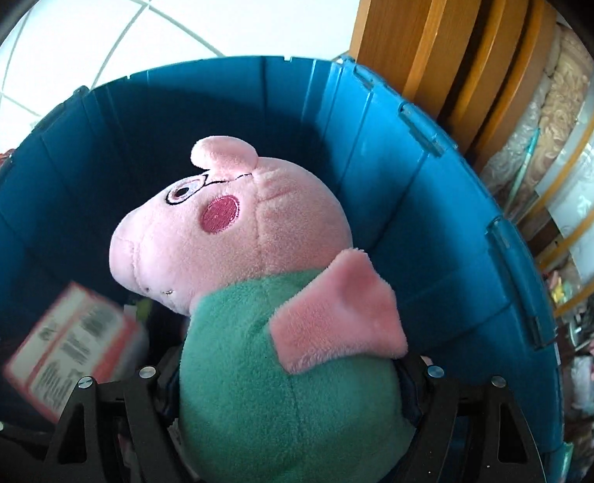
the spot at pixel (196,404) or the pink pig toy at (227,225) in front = The spot at pixel (196,404).
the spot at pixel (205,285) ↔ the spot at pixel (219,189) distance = 4 centimeters.
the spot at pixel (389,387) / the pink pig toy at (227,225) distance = 9 centimeters.
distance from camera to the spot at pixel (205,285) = 9 centimeters.
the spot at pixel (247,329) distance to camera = 7 centimeters.
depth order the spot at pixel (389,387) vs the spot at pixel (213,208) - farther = The spot at pixel (213,208).
